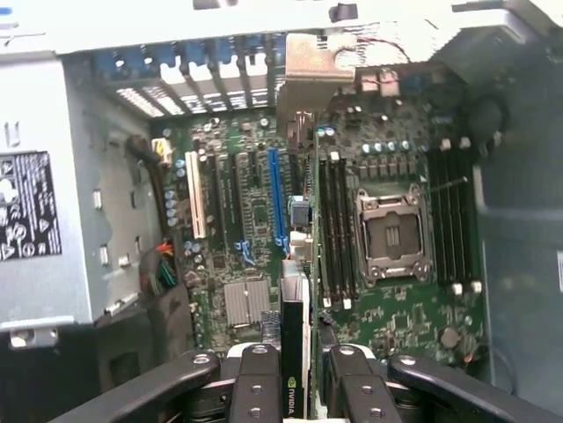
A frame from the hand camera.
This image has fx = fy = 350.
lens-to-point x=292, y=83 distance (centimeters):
12
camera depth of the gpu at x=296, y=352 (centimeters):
12
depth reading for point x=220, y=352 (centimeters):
36
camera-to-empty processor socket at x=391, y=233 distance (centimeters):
36
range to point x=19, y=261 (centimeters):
21
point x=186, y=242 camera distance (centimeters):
35
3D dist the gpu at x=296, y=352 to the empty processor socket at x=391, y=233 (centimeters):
26
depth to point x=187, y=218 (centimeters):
36
